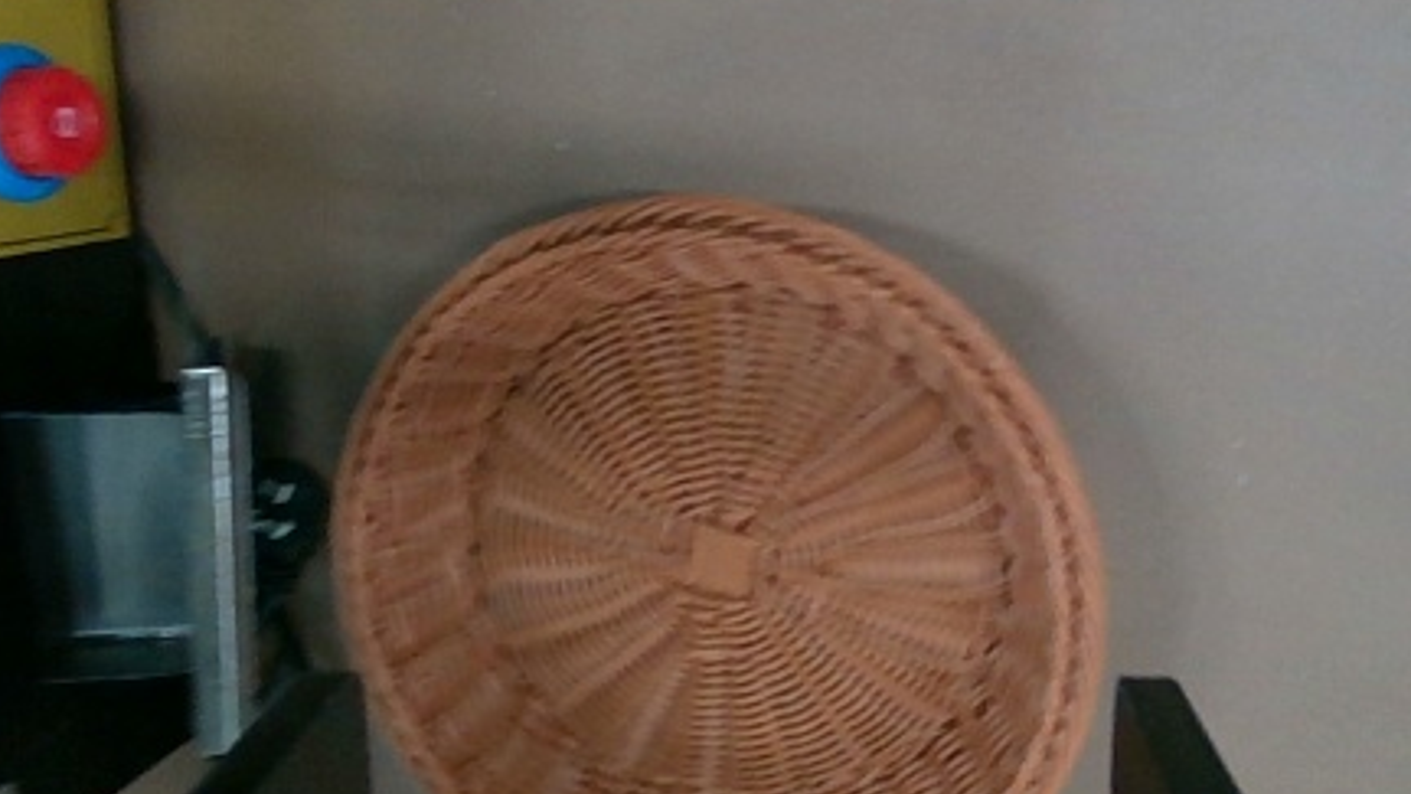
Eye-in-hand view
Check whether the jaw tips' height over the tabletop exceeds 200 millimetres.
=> Yes.
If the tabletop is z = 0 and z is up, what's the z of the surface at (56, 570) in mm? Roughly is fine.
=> About 71 millimetres.
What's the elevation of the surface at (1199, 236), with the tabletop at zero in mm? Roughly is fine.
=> About 0 millimetres.
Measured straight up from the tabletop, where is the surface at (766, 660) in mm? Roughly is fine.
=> About 18 millimetres.
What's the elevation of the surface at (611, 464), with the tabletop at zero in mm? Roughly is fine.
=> About 18 millimetres.
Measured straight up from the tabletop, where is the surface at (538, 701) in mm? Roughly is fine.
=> About 15 millimetres.
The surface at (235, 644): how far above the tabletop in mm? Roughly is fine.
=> About 77 millimetres.
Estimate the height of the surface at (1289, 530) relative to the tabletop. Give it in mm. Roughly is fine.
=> About 0 millimetres.
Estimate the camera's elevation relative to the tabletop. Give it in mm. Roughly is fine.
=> About 475 millimetres.
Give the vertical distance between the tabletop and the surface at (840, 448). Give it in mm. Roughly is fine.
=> About 20 millimetres.
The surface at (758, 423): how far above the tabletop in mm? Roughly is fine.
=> About 21 millimetres.
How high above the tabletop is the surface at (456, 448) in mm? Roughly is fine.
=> About 24 millimetres.
